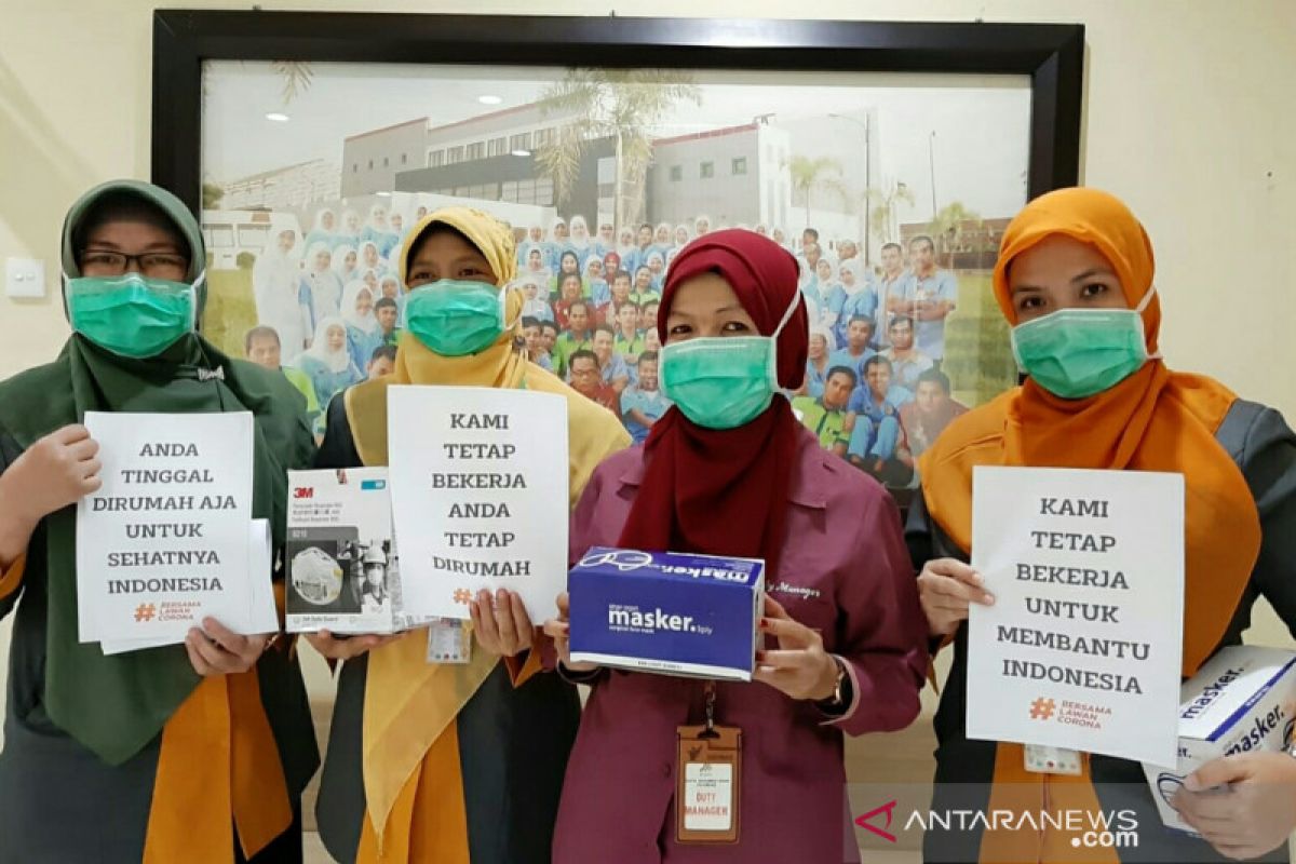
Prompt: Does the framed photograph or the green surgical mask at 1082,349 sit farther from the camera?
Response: the framed photograph

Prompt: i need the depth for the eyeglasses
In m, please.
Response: 1.31 metres

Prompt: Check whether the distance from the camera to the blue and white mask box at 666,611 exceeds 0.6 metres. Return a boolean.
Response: true

